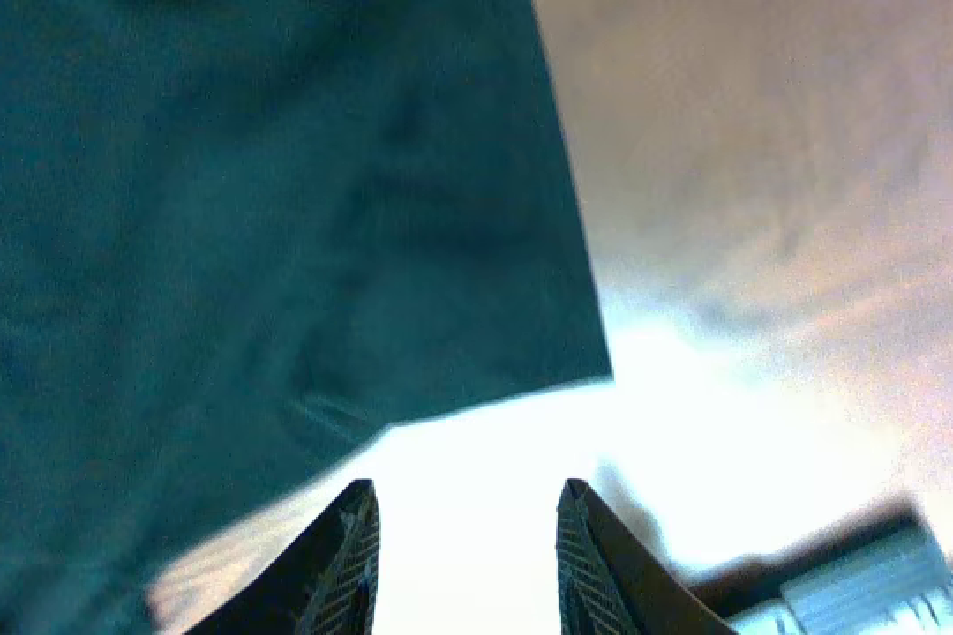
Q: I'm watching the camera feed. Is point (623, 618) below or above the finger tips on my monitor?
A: In the photo, point (623, 618) is below the finger tips.
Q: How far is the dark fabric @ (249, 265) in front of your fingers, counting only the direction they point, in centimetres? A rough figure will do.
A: Approximately 24 centimetres.
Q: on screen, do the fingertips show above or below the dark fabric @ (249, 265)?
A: The fingertips appear below the dark fabric @ (249, 265) in the photo.
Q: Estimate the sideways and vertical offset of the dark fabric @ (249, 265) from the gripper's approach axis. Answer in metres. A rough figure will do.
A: Move 0.13 metres to the left and 0.04 metres down.
